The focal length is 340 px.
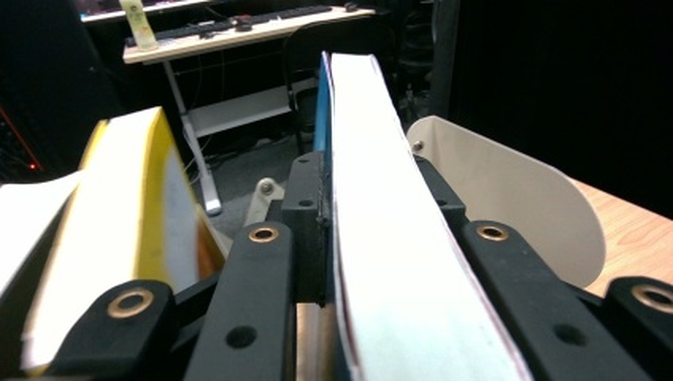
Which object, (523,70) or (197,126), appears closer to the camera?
(523,70)

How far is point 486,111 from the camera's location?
4.436 ft

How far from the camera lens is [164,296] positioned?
0.200 ft

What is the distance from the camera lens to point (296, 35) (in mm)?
1175

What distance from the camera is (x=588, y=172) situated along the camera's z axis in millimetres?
1084

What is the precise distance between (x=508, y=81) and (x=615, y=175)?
0.455 m

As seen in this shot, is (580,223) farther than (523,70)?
No

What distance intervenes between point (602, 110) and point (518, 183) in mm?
1059

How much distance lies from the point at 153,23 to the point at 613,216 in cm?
170.0

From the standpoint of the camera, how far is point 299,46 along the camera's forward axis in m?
1.207

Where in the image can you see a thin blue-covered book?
(381,221)

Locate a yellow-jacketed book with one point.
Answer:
(135, 238)

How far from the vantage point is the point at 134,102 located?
141.8cm

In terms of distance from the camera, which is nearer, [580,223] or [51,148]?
[580,223]

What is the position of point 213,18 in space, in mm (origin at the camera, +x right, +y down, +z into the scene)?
(-559, -790, 1572)

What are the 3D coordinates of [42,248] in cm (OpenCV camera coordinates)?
(-9.7, 1.9, 11.3)

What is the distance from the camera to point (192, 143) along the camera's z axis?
5.748ft

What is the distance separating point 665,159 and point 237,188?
163.2cm

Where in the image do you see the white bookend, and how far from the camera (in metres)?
(508, 197), 0.210 metres

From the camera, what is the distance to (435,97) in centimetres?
137.9
